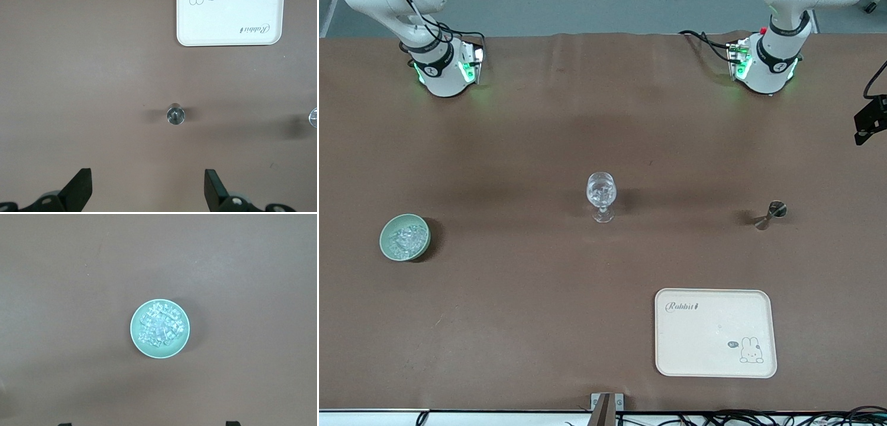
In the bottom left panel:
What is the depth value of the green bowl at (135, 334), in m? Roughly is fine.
0.60
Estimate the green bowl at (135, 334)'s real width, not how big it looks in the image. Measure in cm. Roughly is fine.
14
